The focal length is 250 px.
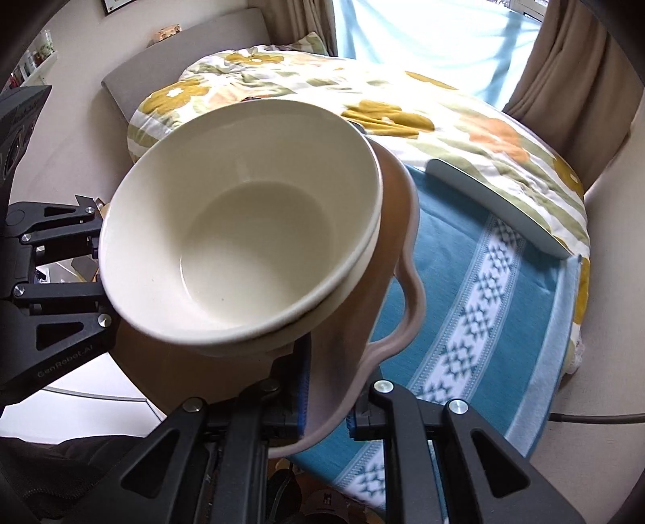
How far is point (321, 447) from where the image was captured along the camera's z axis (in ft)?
0.621

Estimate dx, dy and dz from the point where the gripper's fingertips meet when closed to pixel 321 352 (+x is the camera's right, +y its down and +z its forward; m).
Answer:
(-0.002, -0.006, -0.033)

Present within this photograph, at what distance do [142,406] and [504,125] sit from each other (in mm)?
1864

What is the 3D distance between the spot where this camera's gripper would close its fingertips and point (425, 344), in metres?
0.143

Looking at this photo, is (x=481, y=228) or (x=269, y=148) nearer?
(x=269, y=148)

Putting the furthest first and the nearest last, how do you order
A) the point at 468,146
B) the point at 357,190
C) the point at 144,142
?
the point at 144,142, the point at 468,146, the point at 357,190

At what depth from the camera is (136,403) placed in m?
0.729

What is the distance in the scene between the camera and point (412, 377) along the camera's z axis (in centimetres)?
21.6

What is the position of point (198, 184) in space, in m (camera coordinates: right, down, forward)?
(-0.072, -0.052, 0.121)

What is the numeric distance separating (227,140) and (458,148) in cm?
72.6

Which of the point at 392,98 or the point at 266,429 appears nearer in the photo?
the point at 266,429

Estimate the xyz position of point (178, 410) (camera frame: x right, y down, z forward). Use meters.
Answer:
(-0.049, 0.044, 0.064)

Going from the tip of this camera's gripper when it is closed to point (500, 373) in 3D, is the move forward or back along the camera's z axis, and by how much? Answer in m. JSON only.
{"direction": "forward", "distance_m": 0.079}

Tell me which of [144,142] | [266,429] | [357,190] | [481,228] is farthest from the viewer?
[144,142]

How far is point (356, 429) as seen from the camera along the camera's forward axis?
6.7 cm

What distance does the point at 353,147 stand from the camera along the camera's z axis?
9.1 centimetres

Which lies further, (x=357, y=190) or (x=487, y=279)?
(x=487, y=279)

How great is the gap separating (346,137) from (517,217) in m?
0.307

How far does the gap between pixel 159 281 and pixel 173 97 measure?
43.37 inches

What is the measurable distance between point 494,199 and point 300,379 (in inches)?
13.24

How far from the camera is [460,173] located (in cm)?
28.2

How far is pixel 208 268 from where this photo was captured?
0.385 ft

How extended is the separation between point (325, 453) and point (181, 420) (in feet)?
0.584

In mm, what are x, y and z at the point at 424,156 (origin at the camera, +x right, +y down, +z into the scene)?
(257, -312, 560)

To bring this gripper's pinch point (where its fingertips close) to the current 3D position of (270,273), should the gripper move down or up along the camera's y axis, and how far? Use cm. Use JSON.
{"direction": "up", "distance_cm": 3.8}

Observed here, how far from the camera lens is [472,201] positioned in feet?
0.968

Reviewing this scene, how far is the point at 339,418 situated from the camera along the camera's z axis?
0.075 meters
